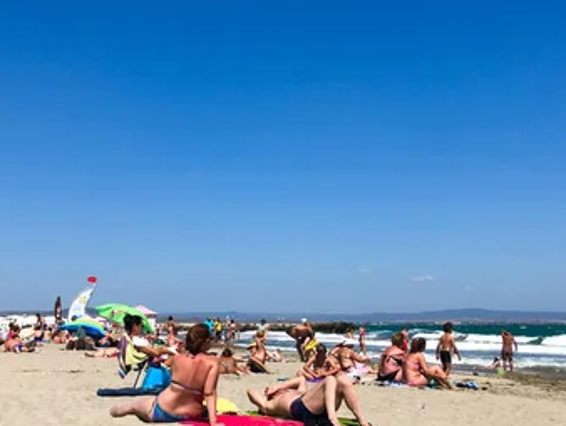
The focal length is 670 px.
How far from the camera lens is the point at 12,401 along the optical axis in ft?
25.5

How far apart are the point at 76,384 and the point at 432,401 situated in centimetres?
591

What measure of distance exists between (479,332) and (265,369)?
187 ft

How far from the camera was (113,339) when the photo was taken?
22.7 metres

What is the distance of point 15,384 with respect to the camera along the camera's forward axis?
10.9 meters

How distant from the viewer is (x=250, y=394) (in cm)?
788

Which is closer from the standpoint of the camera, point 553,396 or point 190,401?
point 190,401

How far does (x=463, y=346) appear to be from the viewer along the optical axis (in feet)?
139

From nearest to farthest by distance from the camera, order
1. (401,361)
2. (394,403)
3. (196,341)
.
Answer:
(196,341), (394,403), (401,361)

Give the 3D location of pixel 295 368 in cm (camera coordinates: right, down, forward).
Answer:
(33, 420, 1775)

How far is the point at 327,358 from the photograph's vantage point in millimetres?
7941

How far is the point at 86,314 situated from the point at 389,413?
2046 centimetres

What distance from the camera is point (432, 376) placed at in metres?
12.8

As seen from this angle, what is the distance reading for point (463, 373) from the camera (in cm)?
2001

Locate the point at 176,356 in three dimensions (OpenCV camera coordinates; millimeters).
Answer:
(-1132, 1529, 6942)

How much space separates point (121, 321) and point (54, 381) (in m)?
5.13

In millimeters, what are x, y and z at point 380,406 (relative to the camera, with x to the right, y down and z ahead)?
(1396, 2782, 9440)

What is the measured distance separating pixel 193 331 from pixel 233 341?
4066 cm

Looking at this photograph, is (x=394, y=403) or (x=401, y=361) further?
(x=401, y=361)

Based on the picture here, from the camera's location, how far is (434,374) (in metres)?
12.7

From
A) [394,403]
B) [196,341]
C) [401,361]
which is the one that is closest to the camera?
[196,341]

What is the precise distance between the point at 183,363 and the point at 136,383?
10.7 ft
